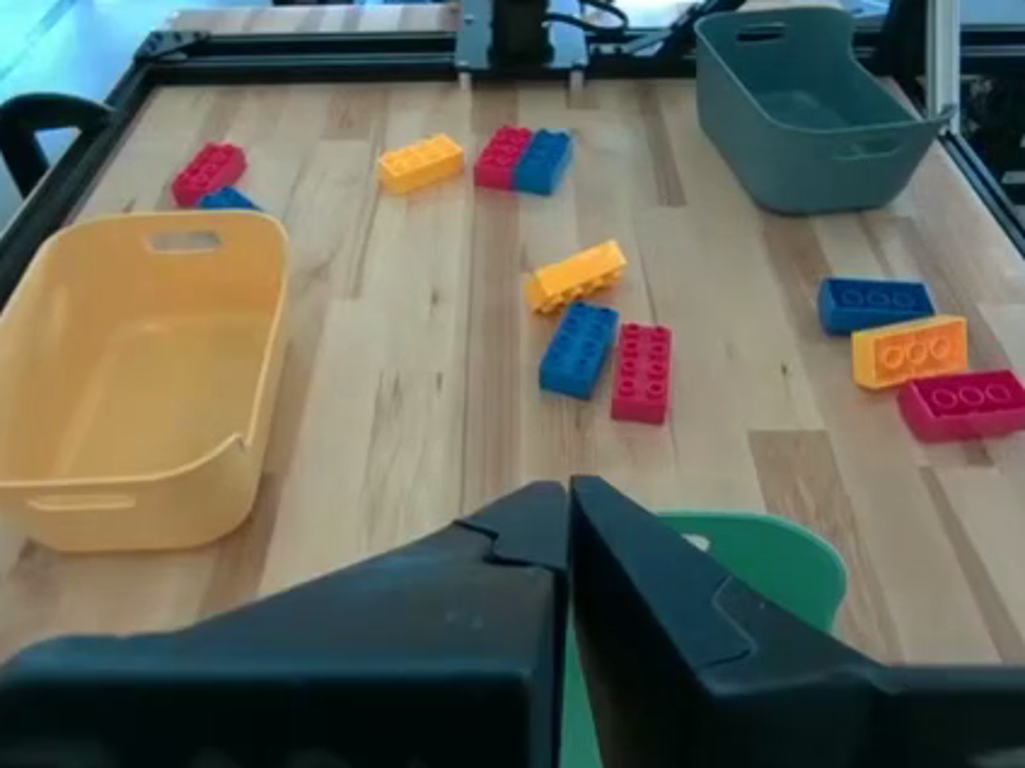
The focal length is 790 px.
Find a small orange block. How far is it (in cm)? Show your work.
Pixel: (915, 348)
Edge pixels: (854, 362), (965, 341)
Size in the image = sqrt((965 - 854)^2 + (362 - 341)^2) = 113 px
Real size ≈ 6.8 cm
Distance from the camera = focal length * real size / size in the image = 790 * 6.8 / 113 = 47.5 cm
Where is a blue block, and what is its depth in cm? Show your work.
Pixel: (861, 305)
Edge pixels: (818, 306), (934, 306)
Size in the image = 934 - 818 = 116 px
Real size ≈ 7.4 cm
Distance from the camera = focal length * real size / size in the image = 790 * 7.4 / 116 = 50.4 cm
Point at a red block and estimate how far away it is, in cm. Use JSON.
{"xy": [641, 392], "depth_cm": 44.7}
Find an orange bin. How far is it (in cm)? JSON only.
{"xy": [100, 433], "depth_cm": 45.1}
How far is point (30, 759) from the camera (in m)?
0.036
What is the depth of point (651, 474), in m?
0.428
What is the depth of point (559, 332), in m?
0.483
